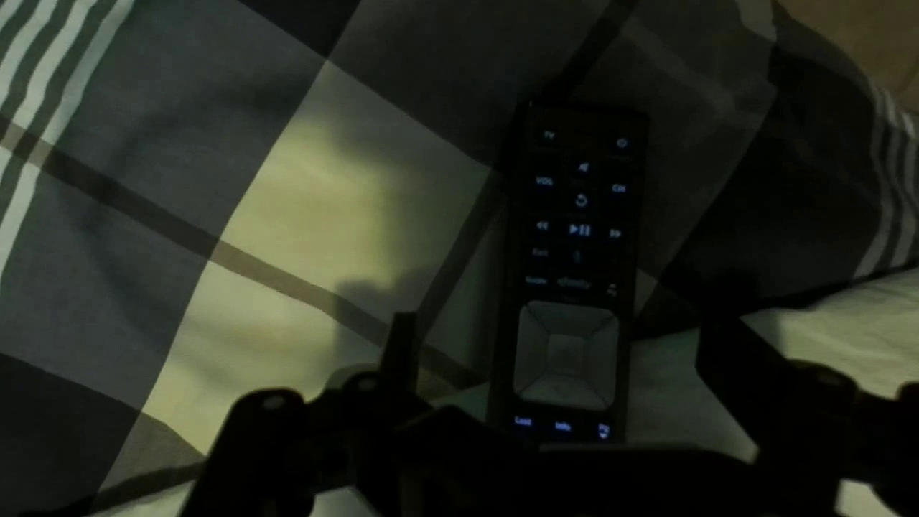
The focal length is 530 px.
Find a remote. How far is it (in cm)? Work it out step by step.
Location: (571, 269)
Endpoints: (505, 268), (635, 277)
Span in pixels = √((635 - 505)² + (277 - 268)²) = 130 px
Real span ≈ 4.3 cm
Distance from the camera = focal length × real span / span in pixels = 530 × 4.3 / 130 = 17.5 cm
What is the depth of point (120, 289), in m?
0.197
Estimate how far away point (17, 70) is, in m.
0.182
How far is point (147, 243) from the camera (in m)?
0.195
